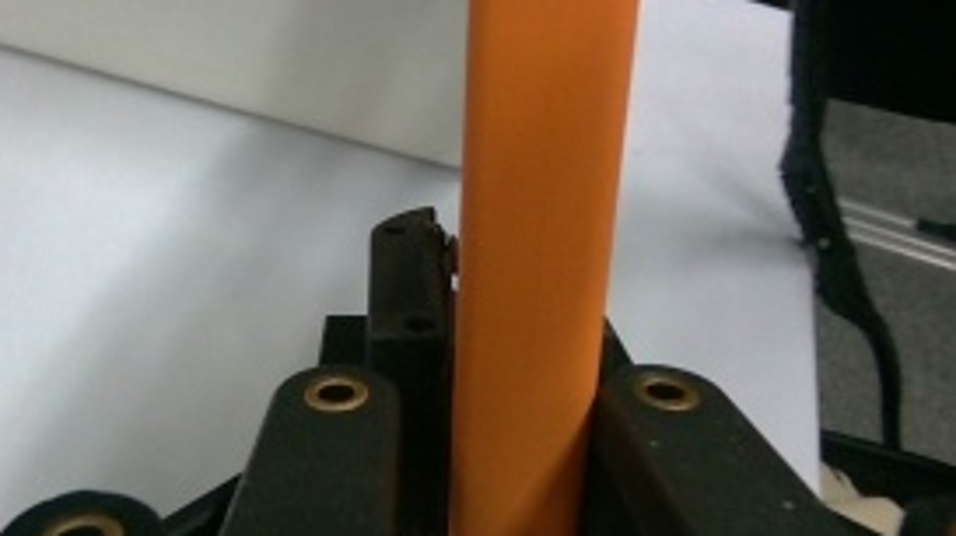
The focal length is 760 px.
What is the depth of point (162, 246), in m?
0.295
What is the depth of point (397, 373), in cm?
8.6
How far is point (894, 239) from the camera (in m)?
1.366
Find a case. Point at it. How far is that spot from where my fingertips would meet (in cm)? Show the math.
Where the fingertips would meet: at (454, 293), depth ≈ 11.2 cm
Case: at (544, 180), depth ≈ 6.7 cm
Forward = object depth − fingertip depth = 6.7 − 11.2 = -4.5 cm
Right of the fingertips ≈ 0.4 cm
Down from the fingertips ≈ -1.3 cm
Distance = √(forward² + right² + down²) = √((-4.5)² + 0.4² + (-1.3)²) = 4.7 cm
